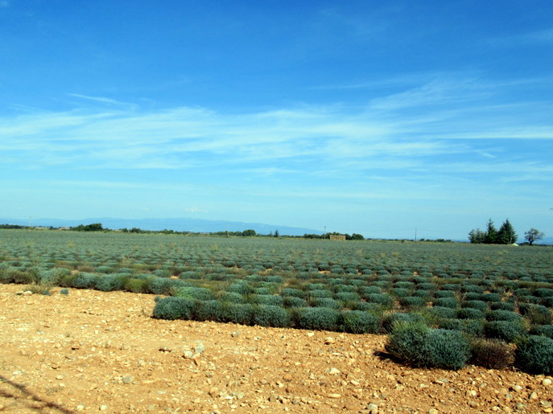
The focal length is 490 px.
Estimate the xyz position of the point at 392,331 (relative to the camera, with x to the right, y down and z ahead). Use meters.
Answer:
(2.47, 2.66, 10.48)

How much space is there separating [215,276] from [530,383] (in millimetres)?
17703

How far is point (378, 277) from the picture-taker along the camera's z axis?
26.6 metres

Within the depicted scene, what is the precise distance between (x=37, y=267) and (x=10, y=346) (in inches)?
567

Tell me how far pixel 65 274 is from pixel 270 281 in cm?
872

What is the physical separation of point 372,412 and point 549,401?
102 inches

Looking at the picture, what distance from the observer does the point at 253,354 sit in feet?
30.2

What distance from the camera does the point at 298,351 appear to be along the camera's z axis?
9567mm

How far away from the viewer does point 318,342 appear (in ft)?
34.1

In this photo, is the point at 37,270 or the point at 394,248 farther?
the point at 394,248

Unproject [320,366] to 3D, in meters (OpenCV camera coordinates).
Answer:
(0.77, 2.81, 8.55)

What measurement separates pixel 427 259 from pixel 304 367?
43.4m

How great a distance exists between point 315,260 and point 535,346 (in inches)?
1341

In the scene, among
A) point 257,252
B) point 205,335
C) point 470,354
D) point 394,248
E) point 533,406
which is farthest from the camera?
point 394,248

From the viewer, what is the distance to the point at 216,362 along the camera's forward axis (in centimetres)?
874

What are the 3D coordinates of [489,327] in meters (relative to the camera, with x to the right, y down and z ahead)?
(5.00, 2.85, 11.66)

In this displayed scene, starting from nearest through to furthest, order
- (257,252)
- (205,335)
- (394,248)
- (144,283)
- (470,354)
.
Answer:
(470,354), (205,335), (144,283), (257,252), (394,248)

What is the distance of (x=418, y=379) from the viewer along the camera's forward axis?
7830 mm

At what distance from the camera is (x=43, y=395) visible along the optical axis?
6.68 m

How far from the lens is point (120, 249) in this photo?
163 feet

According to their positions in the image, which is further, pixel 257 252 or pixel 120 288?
pixel 257 252

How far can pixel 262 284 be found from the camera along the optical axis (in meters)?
19.9

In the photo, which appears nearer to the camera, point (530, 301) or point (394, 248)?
point (530, 301)
